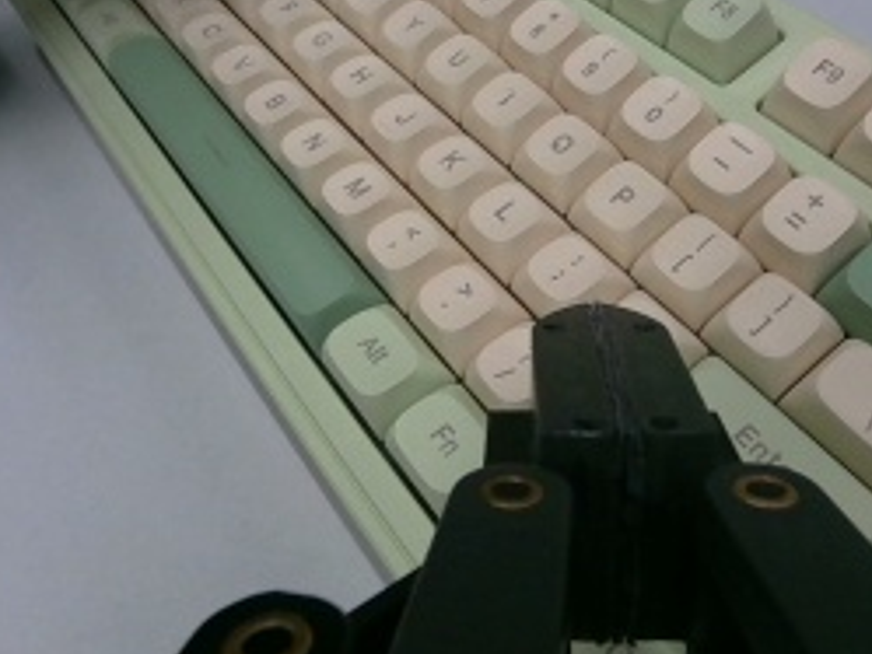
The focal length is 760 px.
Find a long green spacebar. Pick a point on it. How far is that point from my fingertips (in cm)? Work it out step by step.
Where the fingertips would meet: pixel (587, 362), depth ~ 11.2 cm
Long green spacebar: pixel (320, 288), depth ~ 15.2 cm
Ahead = object depth - fingertip depth = 15.2 - 11.2 = 4.0 cm
Right of the fingertips ~ -5.0 cm
Down from the fingertips ~ -1.2 cm
Total distance = sqrt(ahead**2 + right**2 + down**2) = sqrt(4.0**2 + (-5.0)**2 + (-1.2)**2) = 6.5 cm
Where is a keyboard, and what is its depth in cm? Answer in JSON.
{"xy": [464, 117], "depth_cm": 17.4}
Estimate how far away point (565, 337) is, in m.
0.095
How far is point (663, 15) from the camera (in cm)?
17.2
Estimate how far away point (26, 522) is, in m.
0.166
